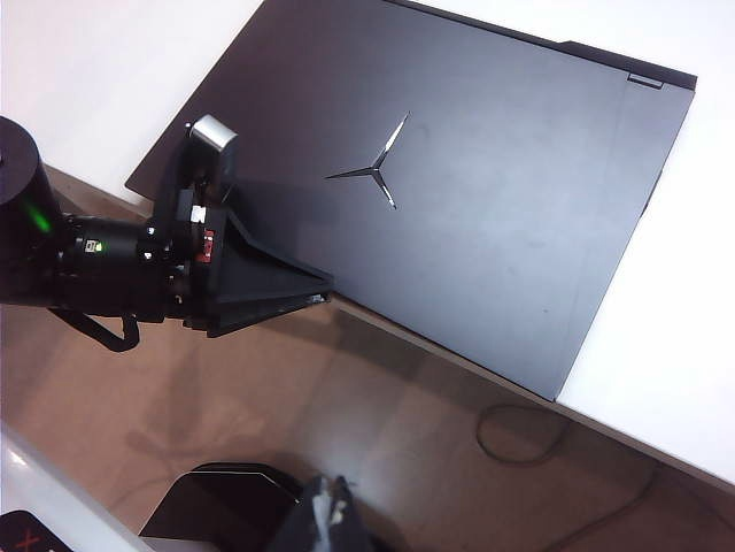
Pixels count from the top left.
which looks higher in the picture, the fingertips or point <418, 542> The fingertips are higher in the picture.
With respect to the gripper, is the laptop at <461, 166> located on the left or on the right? Confirmed: right.
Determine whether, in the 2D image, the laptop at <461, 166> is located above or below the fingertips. In the 2D image, the laptop at <461, 166> is above the fingertips.
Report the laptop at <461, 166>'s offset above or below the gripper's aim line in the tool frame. Shift 50 mm down.
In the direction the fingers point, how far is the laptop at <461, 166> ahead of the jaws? Close to 306 mm.
